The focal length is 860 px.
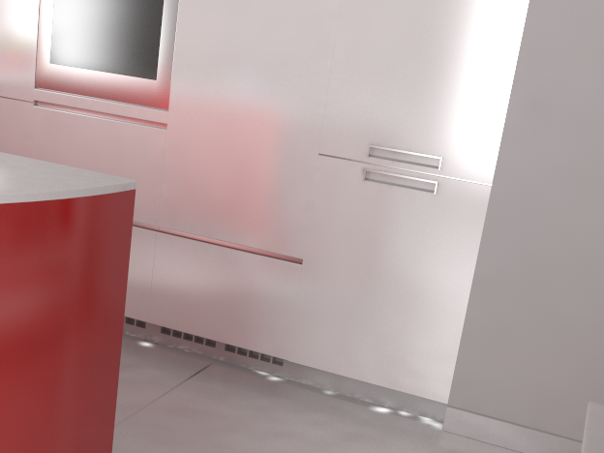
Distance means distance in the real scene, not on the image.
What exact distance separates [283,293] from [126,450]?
885 millimetres

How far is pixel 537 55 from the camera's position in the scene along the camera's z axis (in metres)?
2.71

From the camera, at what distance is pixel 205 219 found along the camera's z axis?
3.19 meters

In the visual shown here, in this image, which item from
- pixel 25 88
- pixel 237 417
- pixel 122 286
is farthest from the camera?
pixel 25 88

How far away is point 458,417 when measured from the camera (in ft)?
9.64

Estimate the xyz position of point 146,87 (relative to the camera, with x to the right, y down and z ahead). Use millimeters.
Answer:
(-576, -513, 3199)

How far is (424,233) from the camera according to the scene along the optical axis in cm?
291

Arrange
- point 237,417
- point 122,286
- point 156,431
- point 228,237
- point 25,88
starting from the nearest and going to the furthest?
point 122,286 → point 156,431 → point 237,417 → point 228,237 → point 25,88

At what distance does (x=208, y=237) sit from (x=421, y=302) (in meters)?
0.83

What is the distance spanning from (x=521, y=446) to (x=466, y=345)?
386 mm

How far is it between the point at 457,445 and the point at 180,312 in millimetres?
1151

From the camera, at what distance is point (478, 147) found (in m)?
2.81

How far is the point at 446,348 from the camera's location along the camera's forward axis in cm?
294

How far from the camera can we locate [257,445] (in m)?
2.64

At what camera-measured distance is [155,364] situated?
3.18 m

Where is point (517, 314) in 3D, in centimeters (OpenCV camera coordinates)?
(71, 29, 284)

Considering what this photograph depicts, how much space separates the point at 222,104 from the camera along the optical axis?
10.2 feet

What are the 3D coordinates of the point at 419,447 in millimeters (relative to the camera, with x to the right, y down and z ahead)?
(387, 728, 2799)

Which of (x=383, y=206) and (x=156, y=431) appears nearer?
(x=156, y=431)

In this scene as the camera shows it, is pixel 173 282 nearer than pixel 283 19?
No

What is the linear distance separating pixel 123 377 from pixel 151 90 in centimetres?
106

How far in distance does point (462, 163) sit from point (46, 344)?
1.59m

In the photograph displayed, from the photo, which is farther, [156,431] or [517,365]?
[517,365]
